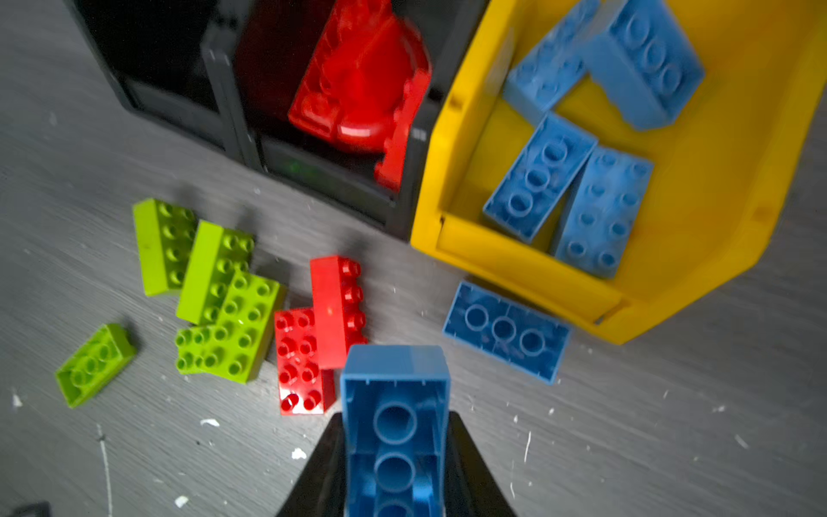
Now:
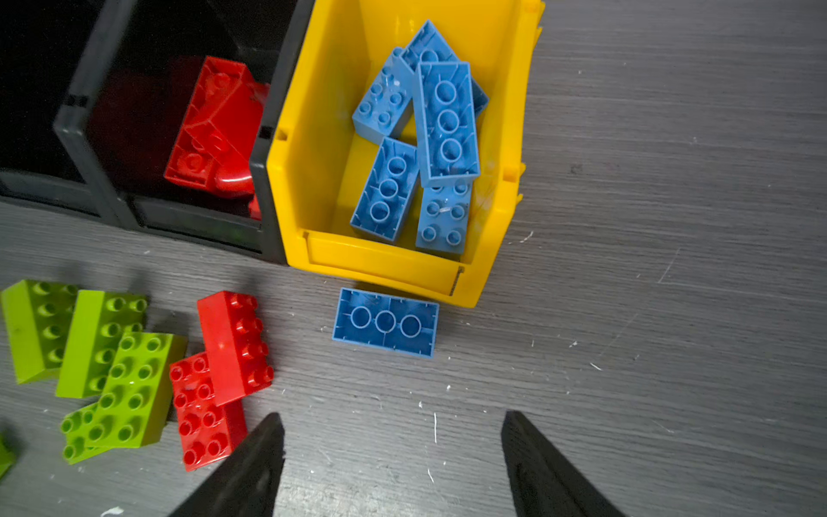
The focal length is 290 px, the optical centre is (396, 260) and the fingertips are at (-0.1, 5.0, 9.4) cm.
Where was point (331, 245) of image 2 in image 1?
[467, 237]
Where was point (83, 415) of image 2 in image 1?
[194, 335]
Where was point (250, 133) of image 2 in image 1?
[391, 84]
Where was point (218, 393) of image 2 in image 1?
[320, 355]
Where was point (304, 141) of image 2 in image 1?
[473, 111]
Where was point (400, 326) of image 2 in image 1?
[520, 339]
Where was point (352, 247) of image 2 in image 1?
[494, 245]
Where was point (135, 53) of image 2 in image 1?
out of view
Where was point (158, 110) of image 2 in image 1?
[293, 40]
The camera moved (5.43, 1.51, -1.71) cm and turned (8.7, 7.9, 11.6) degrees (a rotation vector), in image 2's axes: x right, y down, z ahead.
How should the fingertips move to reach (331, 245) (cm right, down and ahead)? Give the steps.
Same point in image 1: (467, 237)
Lens distortion: small
Without the rotation = (467, 237) rotated by (-8.7, -7.9, -11.6) degrees = (424, 271)
Disparity in x = 424 − 331 = 93 px
Pixels from centre = 424 − 396 = 28 px
Depth = (focal length × move right − pixels from centre × move ahead) / disparity = (290 × 5.43 − 28 × (-1.71)) / 93 = (1574.7 − (-47.88)) / 93 = 1622.58 / 93 = 17.4 cm
Right of the camera = (x − centre x) × depth / focal length = (331 − 396) × 17.4 / 290 = -3.9 cm
Down from the camera = (y − centre y) × depth / focal length = (245 − 260) × 17.4 / 290 = -0.9 cm
From the fingertips = (right, down, depth) − fingertips = (-3.9, -0.9, 17.4) − (-0.1, 5.0, 9.4) = (-3.8, -5.9, 8.0) cm
If I closed now, would that point be between the fingertips? no
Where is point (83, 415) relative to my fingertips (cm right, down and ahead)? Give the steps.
Same point in image 1: (194, 335)
Lens distortion: small
Without the rotation = (194, 335) rotated by (-8.7, -7.9, -11.6) degrees = (139, 449)
Disparity in x = 139 − 83 = 56 px
Pixels from centre = 139 − 396 = -257 px
Depth = (focal length × move right − pixels from centre × move ahead) / disparity = (290 × 5.43 − (-257) × (-1.71)) / 56 = (1574.7 − 439.47) / 56 = 1135.23 / 56 = 20.3 cm
Right of the camera ≈ -22.0 cm
Down from the camera ≈ 10.2 cm
From the fingertips = (right, down, depth) − fingertips = (-22.0, 10.2, 20.3) − (-0.1, 5.0, 9.4) = (-21.9, 5.2, 10.9) cm
If I closed now, would that point be between the fingertips? no
